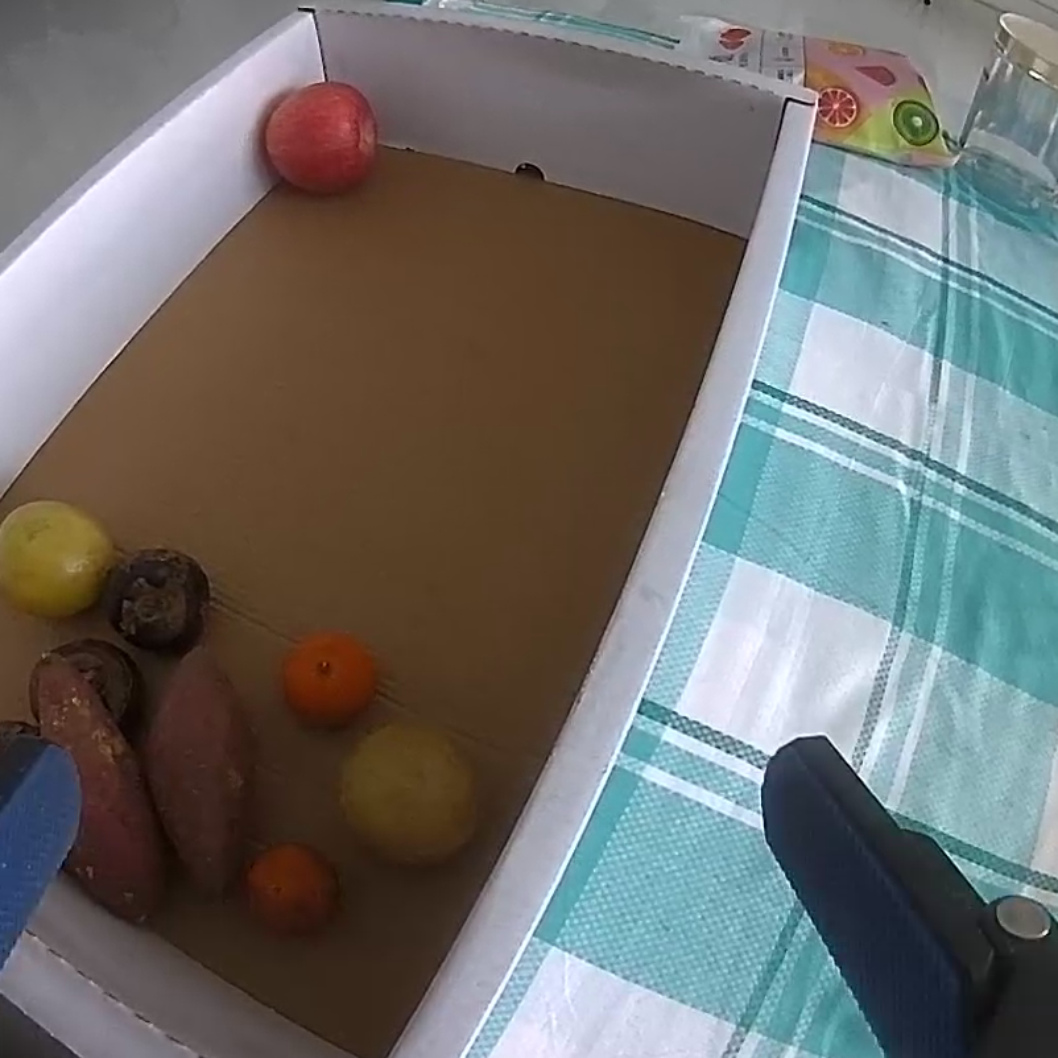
### Would a 0.08 m gap between the fingers be wide enough for the yellow fruit at (406, 794)?
yes

### The yellow fruit at (406, 794) stays put; if you carried the white box at (90, 339) there, would you move it right or left across the image?
right

### Picture-wise, does getting the yellow fruit at (406, 794) to the white box at (90, 339) require moving it down or up?
up

